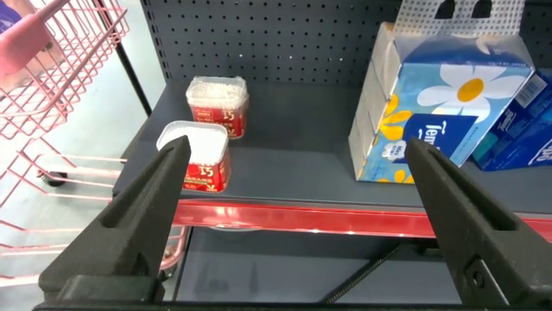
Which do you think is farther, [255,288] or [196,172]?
[255,288]

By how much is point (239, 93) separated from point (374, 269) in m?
0.579

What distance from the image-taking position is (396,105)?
12.48 inches

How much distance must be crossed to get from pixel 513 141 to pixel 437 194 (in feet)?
1.339

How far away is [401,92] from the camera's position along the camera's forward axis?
30.4 centimetres

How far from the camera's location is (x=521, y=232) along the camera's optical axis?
7.7cm

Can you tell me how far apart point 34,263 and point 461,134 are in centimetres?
117.1

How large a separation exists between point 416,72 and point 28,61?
0.409m

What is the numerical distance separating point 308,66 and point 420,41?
28.0cm

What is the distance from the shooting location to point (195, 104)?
43.1 centimetres

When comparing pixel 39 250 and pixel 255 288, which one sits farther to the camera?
pixel 39 250

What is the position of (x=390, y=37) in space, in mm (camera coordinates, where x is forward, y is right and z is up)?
(314, 126, 130)

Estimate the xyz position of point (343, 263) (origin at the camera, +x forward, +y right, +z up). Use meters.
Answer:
(0.737, 0.174, -0.287)

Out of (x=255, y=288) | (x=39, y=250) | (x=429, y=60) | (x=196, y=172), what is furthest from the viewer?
(x=39, y=250)

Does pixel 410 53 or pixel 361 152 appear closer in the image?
pixel 410 53

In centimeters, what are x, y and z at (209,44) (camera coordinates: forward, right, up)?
(54.0, -13.0, 21.0)

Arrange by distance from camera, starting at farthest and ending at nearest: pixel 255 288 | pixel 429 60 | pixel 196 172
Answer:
pixel 255 288
pixel 196 172
pixel 429 60

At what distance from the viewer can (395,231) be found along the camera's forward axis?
0.413 m

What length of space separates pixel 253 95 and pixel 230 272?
0.456 metres

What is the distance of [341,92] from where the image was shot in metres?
0.573

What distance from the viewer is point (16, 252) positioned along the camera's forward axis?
87.6 centimetres

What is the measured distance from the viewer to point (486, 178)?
1.443 ft

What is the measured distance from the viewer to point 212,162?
35.4cm
